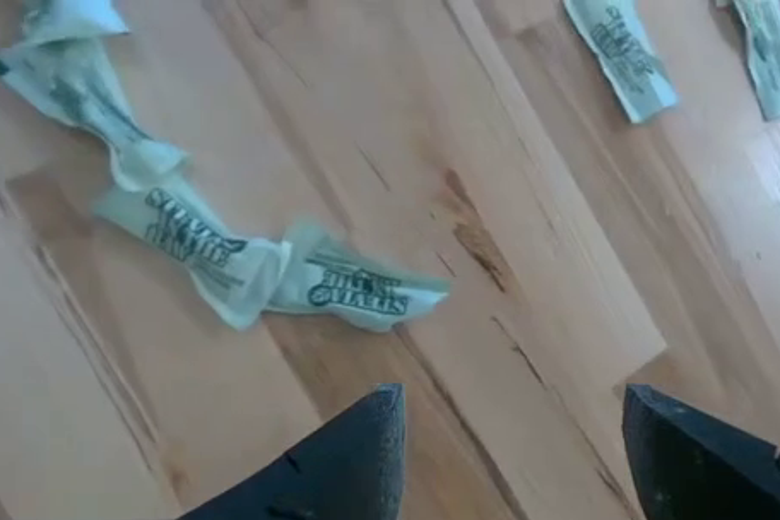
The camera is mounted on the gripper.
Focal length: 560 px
If the image is given a quarter turn clockwise, would the green-and-white packet at [637, 62] end up above or below the green packet at [344, 284]?
A. below B. above
A. below

If the arm must stay on the far side of the green-and-white packet at [637, 62] from the green packet at [344, 284], which side of the green-and-white packet at [637, 62] should it be on, right or left?
A. left B. right
B. right

